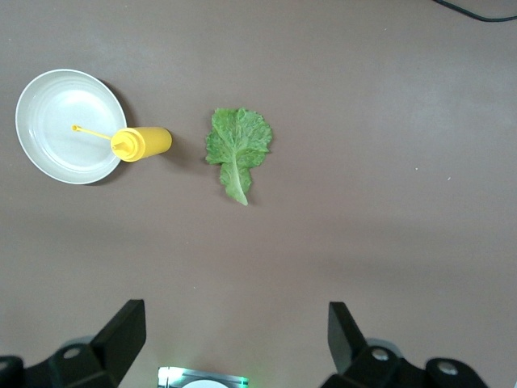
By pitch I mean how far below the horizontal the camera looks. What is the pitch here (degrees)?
78
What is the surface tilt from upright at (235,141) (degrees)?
79
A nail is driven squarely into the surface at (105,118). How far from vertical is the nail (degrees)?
3
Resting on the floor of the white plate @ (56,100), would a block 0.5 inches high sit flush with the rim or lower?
yes
